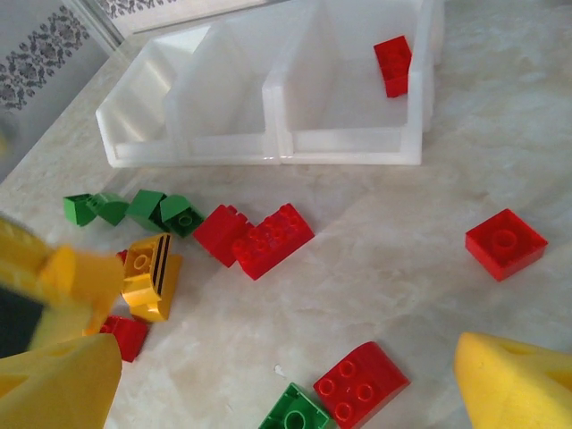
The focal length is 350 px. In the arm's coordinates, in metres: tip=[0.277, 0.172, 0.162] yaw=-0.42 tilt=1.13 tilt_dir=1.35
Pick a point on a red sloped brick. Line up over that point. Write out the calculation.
Red sloped brick: at (363, 385)
Going straight down, the gripper lands at: (386, 419)
Offset right in the image ~ -0.007 m
Offset up in the image ~ 0.016 m
Image right, in the arm's axes = (cos(yaw), sin(yaw)) = (cos(-0.42), sin(-0.42)) = (0.913, -0.408)
Image up, in the arm's axes = (-sin(yaw), cos(yaw)) = (0.408, 0.913)
Move = offset right * image right + offset up * image up = -0.007 * (0.913, -0.408) + 0.016 * (0.408, 0.913) = (0.000, 0.017) m
New position = tip + move = (0.277, 0.172) + (0.000, 0.017) = (0.277, 0.189) m
Length of the move = sqrt(0.000**2 + 0.017**2) = 0.017 m
Already lined up (within 0.02 m)? 0.017 < 0.02, so yes
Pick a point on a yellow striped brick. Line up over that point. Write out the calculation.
Yellow striped brick: at (152, 273)
Going straight down, the gripper lands at: (386, 419)
Offset right in the image ~ -0.164 m
Offset up in the image ~ 0.109 m
Image right, in the arm's axes = (cos(yaw), sin(yaw)) = (cos(-0.42), sin(-0.42)) = (0.913, -0.408)
Image up, in the arm's axes = (-sin(yaw), cos(yaw)) = (0.408, 0.913)
Move = offset right * image right + offset up * image up = -0.164 * (0.913, -0.408) + 0.109 * (0.408, 0.913) = (-0.105, 0.166) m
New position = tip + move = (0.277, 0.172) + (-0.105, 0.166) = (0.172, 0.338) m
Length of the move = sqrt((-0.105)**2 + 0.166**2) = 0.196 m
Already lined up (within 0.02 m)? 0.196 >= 0.02, so no
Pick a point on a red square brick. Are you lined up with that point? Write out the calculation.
Red square brick: at (505, 244)
Going straight down, the gripper lands at: (386, 419)
Offset right in the image ~ 0.091 m
Offset up in the image ~ 0.086 m
Image right, in the arm's axes = (cos(yaw), sin(yaw)) = (cos(-0.42), sin(-0.42)) = (0.913, -0.408)
Image up, in the arm's axes = (-sin(yaw), cos(yaw)) = (0.408, 0.913)
Move = offset right * image right + offset up * image up = 0.091 * (0.913, -0.408) + 0.086 * (0.408, 0.913) = (0.118, 0.041) m
New position = tip + move = (0.277, 0.172) + (0.118, 0.041) = (0.395, 0.213) m
Length of the move = sqrt(0.118**2 + 0.041**2) = 0.125 m
Lined up (within 0.02 m)? 0.125 >= 0.02, so no
